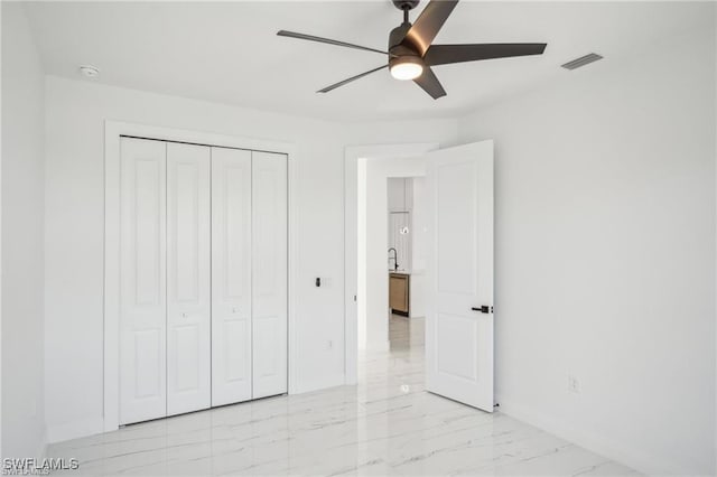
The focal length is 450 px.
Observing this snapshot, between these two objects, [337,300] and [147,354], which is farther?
[337,300]

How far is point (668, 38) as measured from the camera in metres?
2.66

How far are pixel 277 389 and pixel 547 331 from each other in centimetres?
242

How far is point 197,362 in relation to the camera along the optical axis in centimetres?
380

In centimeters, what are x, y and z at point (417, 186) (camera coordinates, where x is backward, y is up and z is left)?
(-920, 106, -120)

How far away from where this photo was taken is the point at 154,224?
3.61 meters

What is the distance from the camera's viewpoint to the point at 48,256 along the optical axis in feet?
10.5

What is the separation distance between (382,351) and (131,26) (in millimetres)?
4628

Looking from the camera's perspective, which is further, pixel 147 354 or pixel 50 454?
pixel 147 354

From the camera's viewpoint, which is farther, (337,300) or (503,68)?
(337,300)

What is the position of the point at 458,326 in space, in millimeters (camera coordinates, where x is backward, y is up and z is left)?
(-4023, -785, -896)

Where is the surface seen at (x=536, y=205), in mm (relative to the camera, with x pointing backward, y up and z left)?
(-3578, 263, -1410)

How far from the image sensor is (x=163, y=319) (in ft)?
11.9

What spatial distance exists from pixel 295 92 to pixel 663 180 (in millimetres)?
2640

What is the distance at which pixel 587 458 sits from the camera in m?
3.00

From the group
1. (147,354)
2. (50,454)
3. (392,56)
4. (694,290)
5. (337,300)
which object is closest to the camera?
(392,56)

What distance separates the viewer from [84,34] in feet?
8.47

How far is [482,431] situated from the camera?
3.43 metres

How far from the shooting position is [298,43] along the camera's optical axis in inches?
106

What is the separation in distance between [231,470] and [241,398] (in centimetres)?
119

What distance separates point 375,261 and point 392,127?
7.19 ft

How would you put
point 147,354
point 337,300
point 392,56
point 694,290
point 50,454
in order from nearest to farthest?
point 392,56 < point 694,290 < point 50,454 < point 147,354 < point 337,300

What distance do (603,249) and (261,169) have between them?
2.84m
